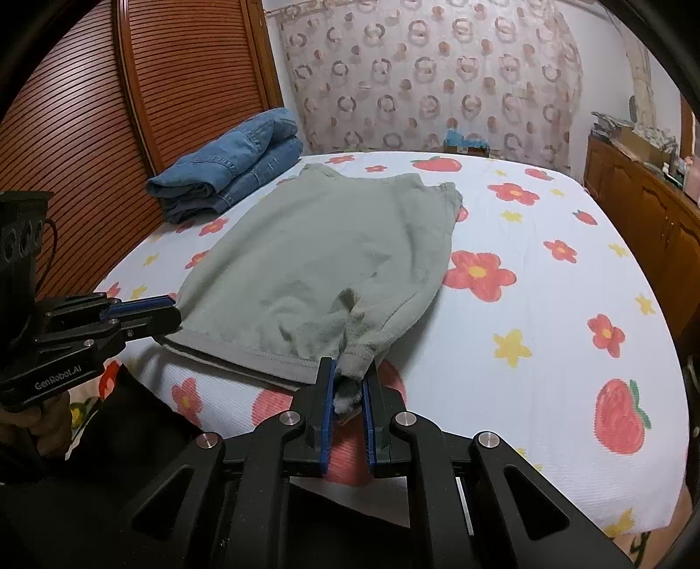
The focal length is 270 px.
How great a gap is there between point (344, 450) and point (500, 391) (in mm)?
83

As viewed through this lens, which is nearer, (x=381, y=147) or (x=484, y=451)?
(x=484, y=451)

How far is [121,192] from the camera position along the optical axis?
556 mm

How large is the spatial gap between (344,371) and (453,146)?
78.80 inches

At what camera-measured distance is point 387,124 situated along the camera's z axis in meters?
1.77

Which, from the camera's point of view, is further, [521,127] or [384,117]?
[384,117]

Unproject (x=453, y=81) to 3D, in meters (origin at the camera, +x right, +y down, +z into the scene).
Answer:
(0.751, -1.544, 1.361)

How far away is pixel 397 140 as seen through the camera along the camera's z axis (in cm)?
184.2

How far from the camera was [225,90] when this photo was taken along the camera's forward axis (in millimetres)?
809

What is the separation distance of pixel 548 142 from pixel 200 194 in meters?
2.17

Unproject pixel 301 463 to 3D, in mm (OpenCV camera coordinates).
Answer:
(-12, 44, 69)

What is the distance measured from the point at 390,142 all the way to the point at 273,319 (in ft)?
7.07

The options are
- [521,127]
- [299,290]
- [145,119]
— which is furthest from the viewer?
[521,127]

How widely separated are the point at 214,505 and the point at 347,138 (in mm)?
2362

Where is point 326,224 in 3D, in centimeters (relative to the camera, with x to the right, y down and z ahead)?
(-1.5, -7.1, 24.0)

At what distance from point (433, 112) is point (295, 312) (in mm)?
2088

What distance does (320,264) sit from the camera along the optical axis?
20.4cm

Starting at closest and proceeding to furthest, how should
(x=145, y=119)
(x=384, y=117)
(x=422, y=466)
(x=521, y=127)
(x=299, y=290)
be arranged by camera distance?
(x=422, y=466) → (x=299, y=290) → (x=145, y=119) → (x=521, y=127) → (x=384, y=117)

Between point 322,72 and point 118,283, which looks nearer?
point 118,283

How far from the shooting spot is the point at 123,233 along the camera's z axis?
1.948 feet

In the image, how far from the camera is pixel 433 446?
0.07 metres

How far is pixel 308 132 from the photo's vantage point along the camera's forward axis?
2022 mm

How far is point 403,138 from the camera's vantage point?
181.1 cm
